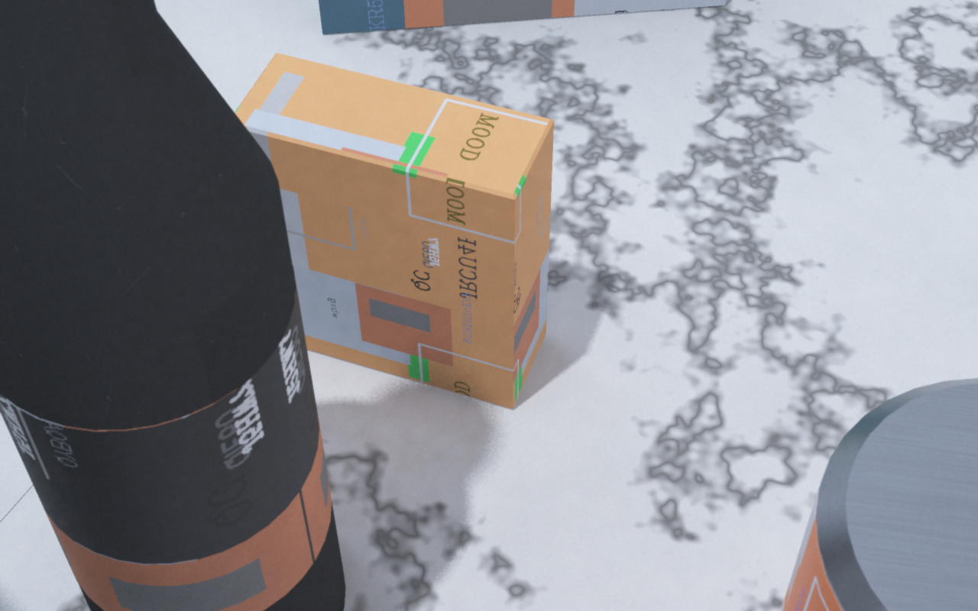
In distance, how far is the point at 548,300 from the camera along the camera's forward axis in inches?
16.59

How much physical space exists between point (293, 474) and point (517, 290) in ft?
0.299

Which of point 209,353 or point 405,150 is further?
point 405,150

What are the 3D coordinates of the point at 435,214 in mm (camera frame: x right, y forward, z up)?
(-13, 347, 22)

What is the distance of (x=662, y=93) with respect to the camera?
1.568 feet

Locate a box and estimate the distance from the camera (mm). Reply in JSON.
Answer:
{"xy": [411, 224], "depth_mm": 352}

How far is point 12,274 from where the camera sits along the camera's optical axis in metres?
0.230

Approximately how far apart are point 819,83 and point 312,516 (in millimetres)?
253

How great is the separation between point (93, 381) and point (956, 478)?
0.469 ft

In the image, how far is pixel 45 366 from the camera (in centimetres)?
24.0

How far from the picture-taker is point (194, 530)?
28.1cm

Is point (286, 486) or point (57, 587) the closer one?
point (286, 486)

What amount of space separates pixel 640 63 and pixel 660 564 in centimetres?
19.1

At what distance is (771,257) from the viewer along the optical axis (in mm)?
431

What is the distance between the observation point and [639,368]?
1.330 ft

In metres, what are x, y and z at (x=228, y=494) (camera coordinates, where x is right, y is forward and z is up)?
(-0.050, 0.277, -0.036)

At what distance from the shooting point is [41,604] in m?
0.360

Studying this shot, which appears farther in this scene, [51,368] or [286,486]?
[286,486]
